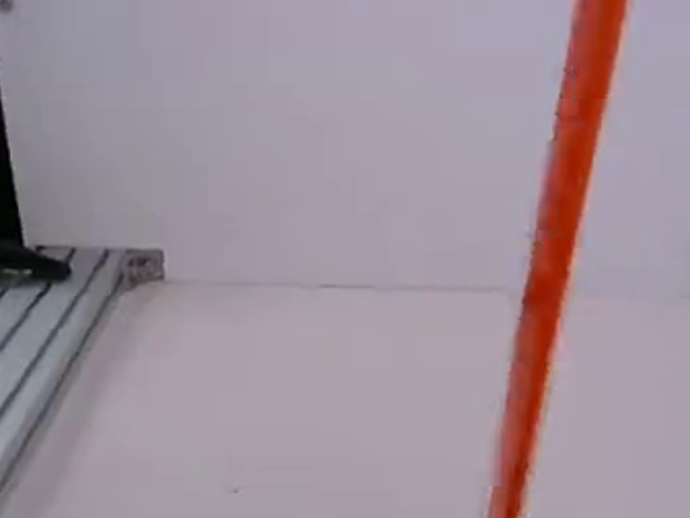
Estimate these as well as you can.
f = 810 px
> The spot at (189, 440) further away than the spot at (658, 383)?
No
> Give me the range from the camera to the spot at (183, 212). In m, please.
0.88 meters
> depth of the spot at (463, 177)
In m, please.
0.86 meters
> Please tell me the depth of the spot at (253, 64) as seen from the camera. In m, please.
0.81 meters
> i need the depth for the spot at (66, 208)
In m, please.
0.88 meters
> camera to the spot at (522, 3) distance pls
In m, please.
0.79 meters
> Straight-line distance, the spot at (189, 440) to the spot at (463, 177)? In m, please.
0.40 meters
